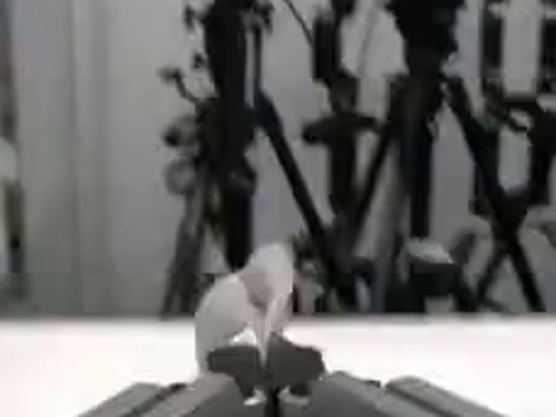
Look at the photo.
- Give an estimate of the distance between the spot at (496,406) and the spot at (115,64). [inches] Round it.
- approximately 44in
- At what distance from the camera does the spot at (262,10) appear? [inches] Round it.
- approximately 37in
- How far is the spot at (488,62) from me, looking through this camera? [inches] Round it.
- approximately 47in
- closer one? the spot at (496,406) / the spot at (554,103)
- the spot at (496,406)
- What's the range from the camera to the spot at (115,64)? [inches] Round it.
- approximately 56in
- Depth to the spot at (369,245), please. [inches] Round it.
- approximately 44in
